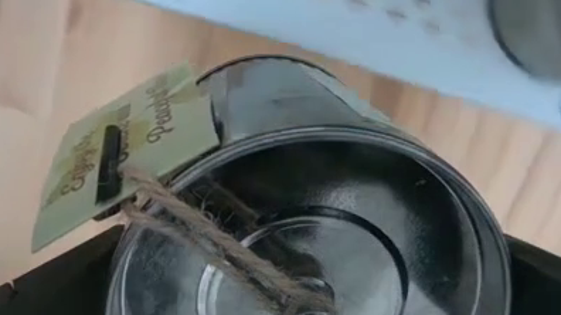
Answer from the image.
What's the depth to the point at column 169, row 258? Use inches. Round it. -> 3in
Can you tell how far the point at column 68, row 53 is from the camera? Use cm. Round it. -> 30cm
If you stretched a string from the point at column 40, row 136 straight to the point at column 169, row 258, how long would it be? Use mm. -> 271mm
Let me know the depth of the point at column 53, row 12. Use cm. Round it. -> 29cm
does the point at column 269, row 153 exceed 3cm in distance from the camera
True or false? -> True
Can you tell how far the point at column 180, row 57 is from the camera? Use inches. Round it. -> 12in
